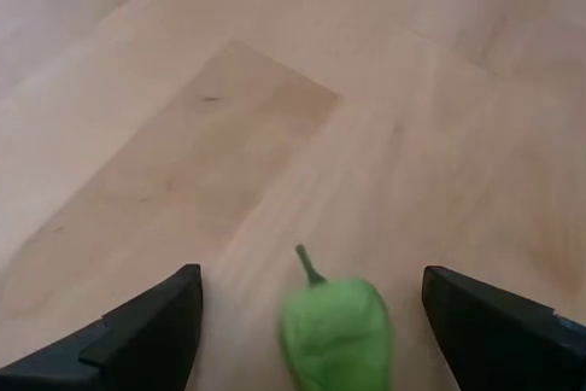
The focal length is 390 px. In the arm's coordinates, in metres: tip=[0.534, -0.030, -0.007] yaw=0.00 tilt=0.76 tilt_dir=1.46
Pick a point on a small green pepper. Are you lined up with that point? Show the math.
Small green pepper: pixel (335, 344)
Spot straight below the gripper: (312, 290)
Gap right in the image: about 0.004 m
Gap up in the image: about -0.016 m
Image right, in the arm's axes = (cos(yaw), sin(yaw)) = (cos(0.00), sin(0.00)) = (1.000, 0.000)
Image up, in the arm's axes = (-sin(yaw), cos(yaw)) = (0.000, 1.000)
Move = gap right * image right + gap up * image up = 0.004 * (1.000, 0.000) + (-0.016) * (0.000, 1.000) = (0.004, -0.016) m
Target = tip + move = (0.534, -0.030) + (0.004, -0.016) = (0.538, -0.046) m
Length of the move = sqrt(0.004^2 + (-0.016)^2) = 0.016 m
Lined up (within 0.02 m)? 0.016 < 0.02, so yes
